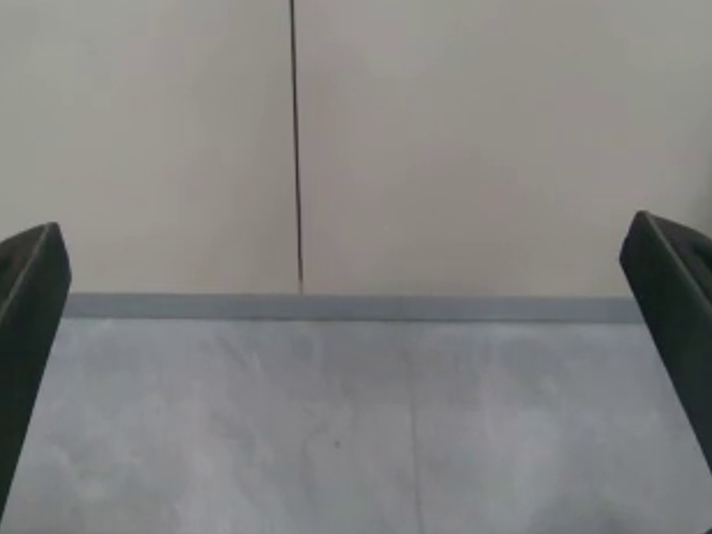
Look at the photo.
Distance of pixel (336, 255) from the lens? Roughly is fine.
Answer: About 29 in
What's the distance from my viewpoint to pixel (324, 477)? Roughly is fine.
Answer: About 29 in
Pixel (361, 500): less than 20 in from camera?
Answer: No
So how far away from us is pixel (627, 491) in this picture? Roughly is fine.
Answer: About 30 in
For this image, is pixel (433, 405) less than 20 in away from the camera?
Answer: No
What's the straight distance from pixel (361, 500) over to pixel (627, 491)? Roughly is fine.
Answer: About 10 in
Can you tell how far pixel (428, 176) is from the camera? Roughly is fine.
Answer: About 26 in
